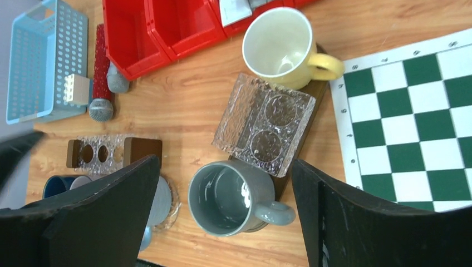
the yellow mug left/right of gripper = Right
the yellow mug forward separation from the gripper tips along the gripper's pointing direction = 22.9 centimetres
